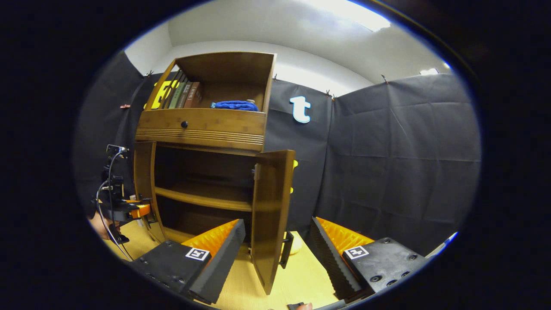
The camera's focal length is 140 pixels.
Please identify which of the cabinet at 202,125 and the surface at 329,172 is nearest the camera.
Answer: the cabinet at 202,125
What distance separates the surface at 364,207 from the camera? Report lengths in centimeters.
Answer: 68.3 centimeters
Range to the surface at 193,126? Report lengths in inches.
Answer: 15.9 inches
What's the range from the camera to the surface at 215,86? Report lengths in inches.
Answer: 30.7 inches
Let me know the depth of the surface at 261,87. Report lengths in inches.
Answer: 33.5 inches
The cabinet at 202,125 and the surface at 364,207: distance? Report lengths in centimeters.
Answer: 97.4 centimeters
